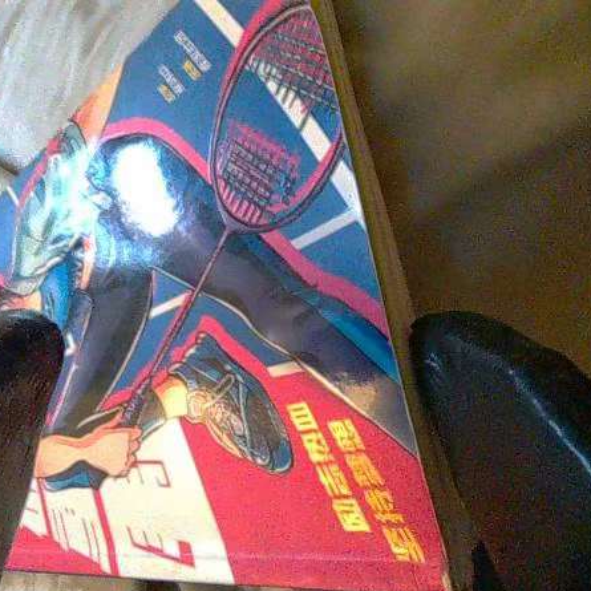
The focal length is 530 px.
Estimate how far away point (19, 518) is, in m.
0.08
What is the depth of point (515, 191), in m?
0.11
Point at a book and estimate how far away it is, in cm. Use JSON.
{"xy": [235, 437], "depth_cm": 13.2}
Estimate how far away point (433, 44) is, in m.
0.11
